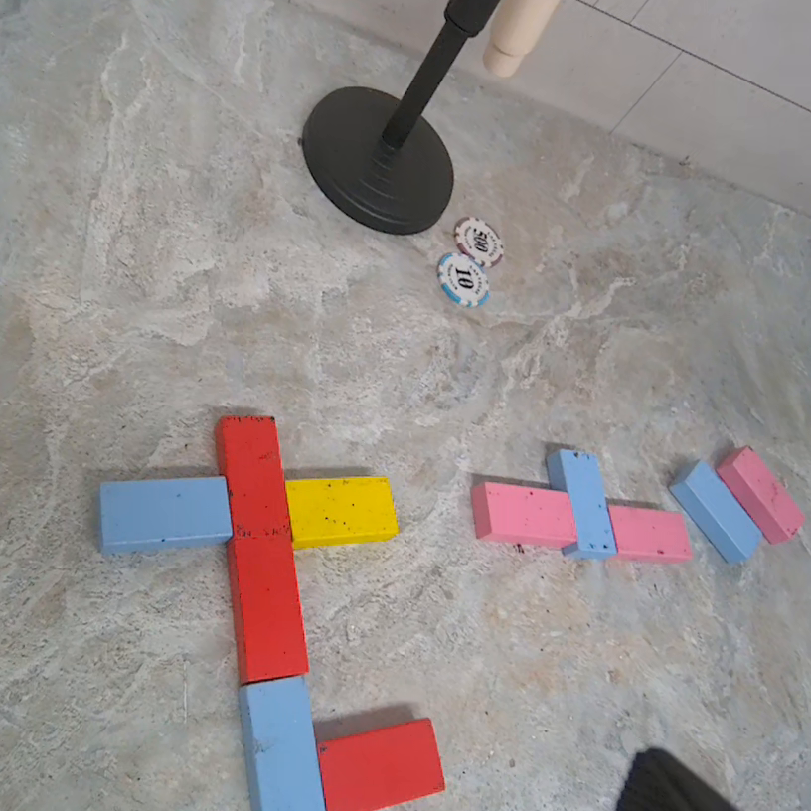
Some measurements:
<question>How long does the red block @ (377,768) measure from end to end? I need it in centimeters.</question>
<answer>5.6 cm</answer>
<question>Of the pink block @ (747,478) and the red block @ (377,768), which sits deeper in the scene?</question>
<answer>The pink block</answer>
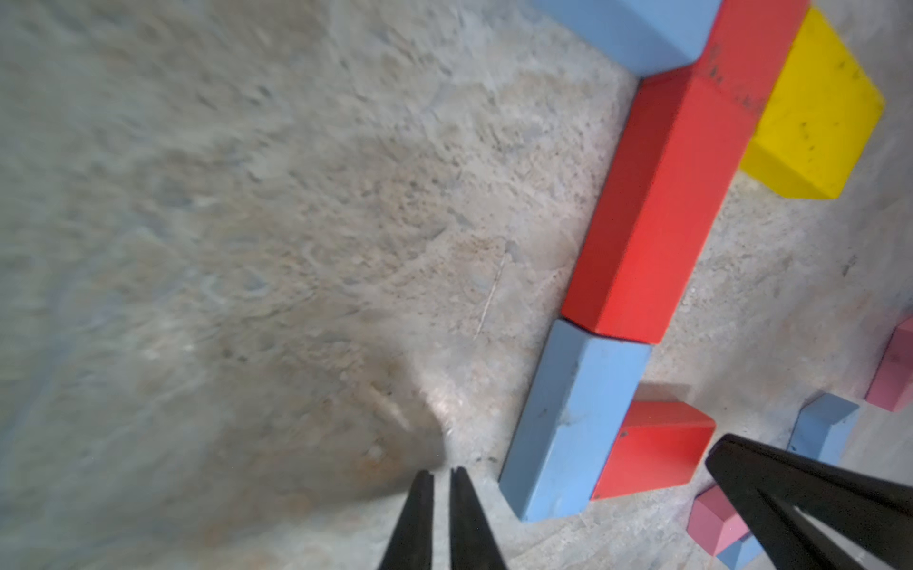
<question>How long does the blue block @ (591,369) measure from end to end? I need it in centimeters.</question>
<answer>6.1 cm</answer>
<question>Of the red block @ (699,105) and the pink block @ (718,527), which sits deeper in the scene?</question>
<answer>The pink block</answer>
